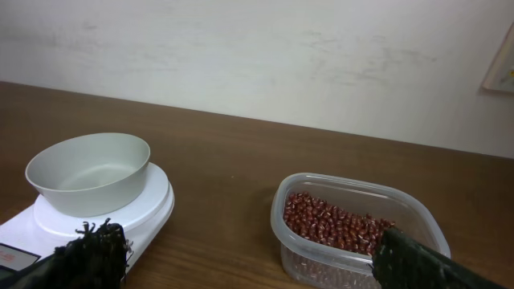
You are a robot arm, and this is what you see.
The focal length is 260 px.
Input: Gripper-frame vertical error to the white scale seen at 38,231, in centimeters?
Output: Down by 12.5 centimeters
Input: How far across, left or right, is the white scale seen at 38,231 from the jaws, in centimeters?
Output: Left by 22.8 centimeters
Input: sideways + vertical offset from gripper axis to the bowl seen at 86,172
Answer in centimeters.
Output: Left by 21.8 centimeters; down by 10.1 centimeters
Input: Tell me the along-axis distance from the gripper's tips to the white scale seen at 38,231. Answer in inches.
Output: 5.3 inches
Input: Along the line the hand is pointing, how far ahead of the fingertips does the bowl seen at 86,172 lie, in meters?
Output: 0.214 meters
